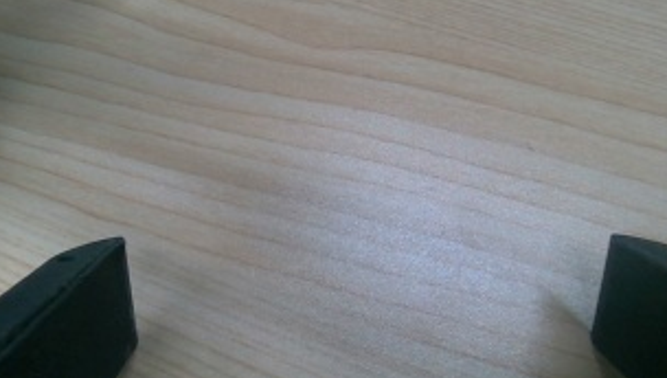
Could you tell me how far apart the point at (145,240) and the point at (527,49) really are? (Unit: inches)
about 4.4in
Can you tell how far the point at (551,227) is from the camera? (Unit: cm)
about 10.9cm
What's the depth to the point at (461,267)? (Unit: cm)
about 10.3cm
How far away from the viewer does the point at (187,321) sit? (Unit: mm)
about 96mm
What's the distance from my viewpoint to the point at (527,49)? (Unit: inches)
about 5.4in
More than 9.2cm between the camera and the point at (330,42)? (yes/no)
yes
